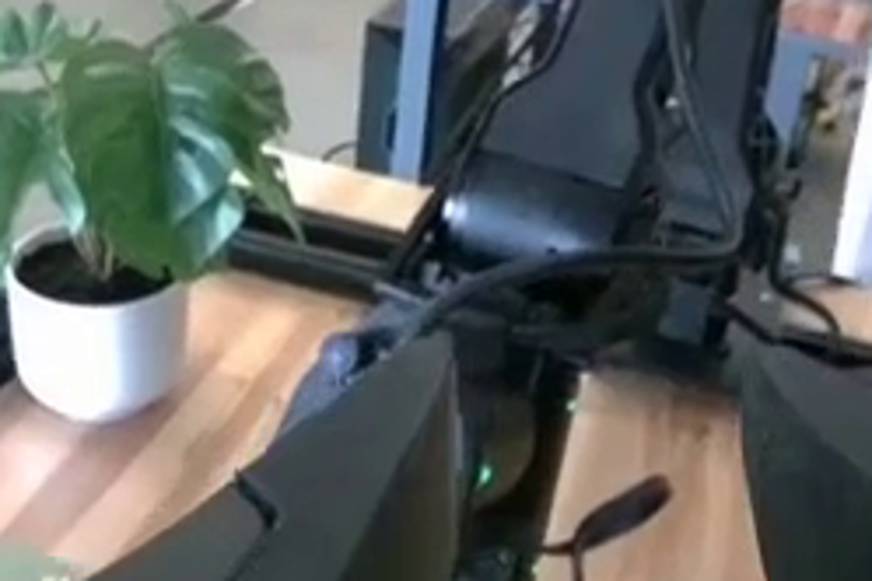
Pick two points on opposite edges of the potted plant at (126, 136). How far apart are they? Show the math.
True span ~ 18.0 cm
Opposite edges: (5, 296), (210, 26)
Span in pixels = sqrt((210 - 5)**2 + (296 - 26)**2) = 339 px
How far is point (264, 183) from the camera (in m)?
0.539
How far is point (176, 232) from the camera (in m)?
0.514
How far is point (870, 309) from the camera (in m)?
0.811
